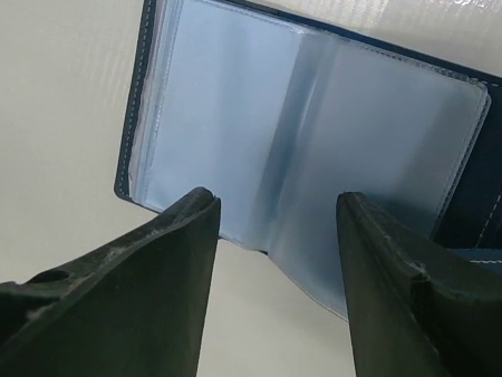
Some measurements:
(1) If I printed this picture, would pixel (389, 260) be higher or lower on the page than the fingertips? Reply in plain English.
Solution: Pixel (389, 260) is lower in the picture.
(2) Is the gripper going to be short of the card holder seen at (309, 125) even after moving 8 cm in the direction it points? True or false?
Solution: false
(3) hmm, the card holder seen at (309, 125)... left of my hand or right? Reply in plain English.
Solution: The card holder seen at (309, 125) is positioned to the gripper's right.
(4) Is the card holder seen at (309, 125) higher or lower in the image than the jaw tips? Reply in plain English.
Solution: In the image, the card holder seen at (309, 125) appears higher than the jaw tips.
